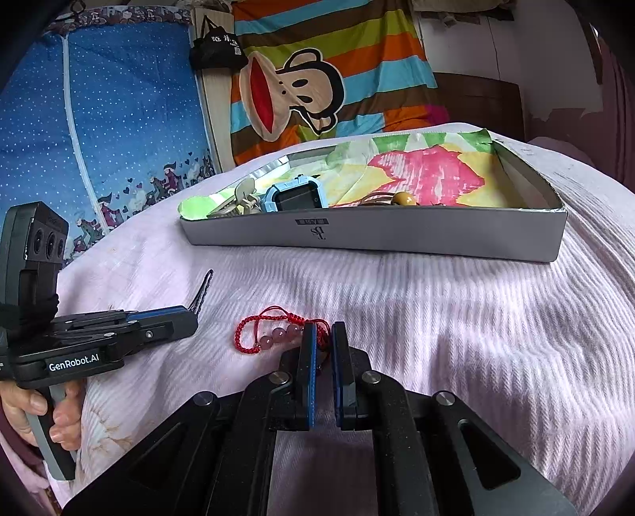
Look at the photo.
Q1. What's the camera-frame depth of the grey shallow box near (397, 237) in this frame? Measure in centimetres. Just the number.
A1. 13.9

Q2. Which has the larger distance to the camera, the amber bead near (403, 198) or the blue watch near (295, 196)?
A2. blue watch

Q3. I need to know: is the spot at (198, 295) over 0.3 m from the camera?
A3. nope

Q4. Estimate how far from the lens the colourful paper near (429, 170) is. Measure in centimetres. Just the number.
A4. 25.5

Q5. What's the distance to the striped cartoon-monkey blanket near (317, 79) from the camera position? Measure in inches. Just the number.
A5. 47.6

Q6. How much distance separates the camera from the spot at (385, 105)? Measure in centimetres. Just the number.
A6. 112.8

